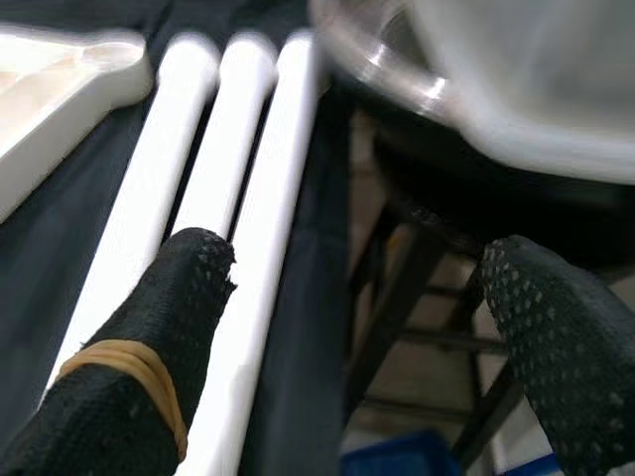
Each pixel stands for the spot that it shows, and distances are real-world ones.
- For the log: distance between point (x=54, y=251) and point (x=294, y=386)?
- I'd say 0.179 metres.
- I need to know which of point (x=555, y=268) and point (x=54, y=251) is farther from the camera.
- Point (x=54, y=251) sits farther back.
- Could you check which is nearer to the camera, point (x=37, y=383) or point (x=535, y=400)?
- Closer: point (x=535, y=400)
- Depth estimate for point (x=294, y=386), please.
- About 0.226 metres.
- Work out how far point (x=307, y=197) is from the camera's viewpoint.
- Looks like 0.307 metres.
